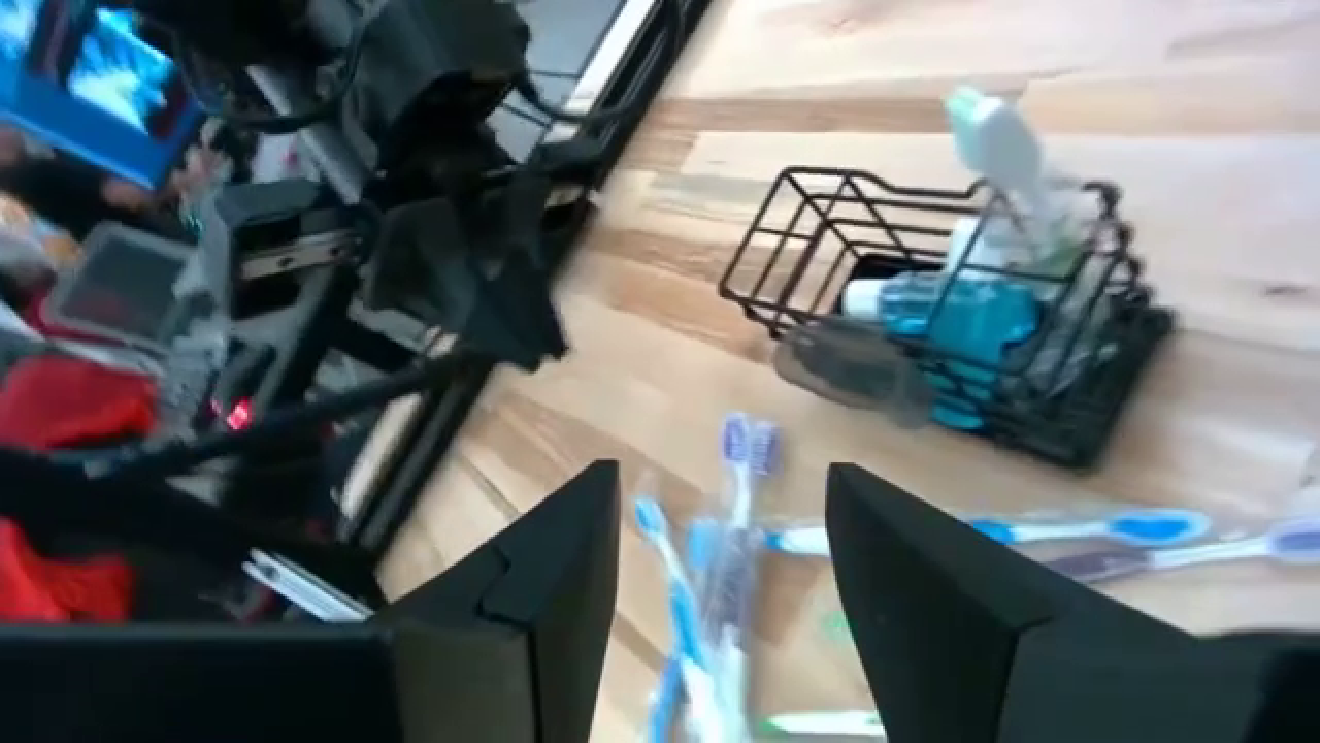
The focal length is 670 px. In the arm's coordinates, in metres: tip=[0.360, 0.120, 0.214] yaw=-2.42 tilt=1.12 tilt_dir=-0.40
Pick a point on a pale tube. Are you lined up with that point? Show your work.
Pale tube: pixel (1001, 149)
Going straight down, the gripper lands at: (1085, 671)
Gap right in the image ~ 0.052 m (measured parallel to the ground, though from here the point appears left of the landing spot)
Gap up in the image ~ 0.083 m
Image right, in the arm's axes = (cos(yaw), sin(yaw)) = (cos(-2.42), sin(-2.42)) = (-0.751, -0.661)
Image up, in the arm's axes = (-sin(yaw), cos(yaw)) = (0.661, -0.751)
Move = gap right * image right + gap up * image up = 0.052 * (-0.751, -0.661) + 0.083 * (0.661, -0.751) = (0.016, -0.097) m
New position = tip + move = (0.360, 0.120) + (0.016, -0.097) = (0.376, 0.023) m
Distance to move = sqrt(0.016**2 + (-0.097)**2) = 0.098 m
Lined up (within 0.02 m)? 0.098 >= 0.02, so no
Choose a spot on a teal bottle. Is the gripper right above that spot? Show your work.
Teal bottle: pixel (970, 318)
Going straight down, the gripper lands at: (1085, 671)
Gap right in the image ~ 0.010 m (measured parallel to the ground, though from here the point appears left of the landing spot)
Gap up in the image ~ 0.128 m
Image right, in the arm's axes = (cos(yaw), sin(yaw)) = (cos(-2.42), sin(-2.42)) = (-0.751, -0.661)
Image up, in the arm's axes = (-sin(yaw), cos(yaw)) = (0.661, -0.751)
Move = gap right * image right + gap up * image up = 0.010 * (-0.751, -0.661) + 0.128 * (0.661, -0.751) = (0.077, -0.103) m
New position = tip + move = (0.360, 0.120) + (0.077, -0.103) = (0.437, 0.017) m
Distance to move = sqrt(0.077**2 + (-0.103)**2) = 0.129 m
Lined up (within 0.02 m)? 0.129 >= 0.02, so no
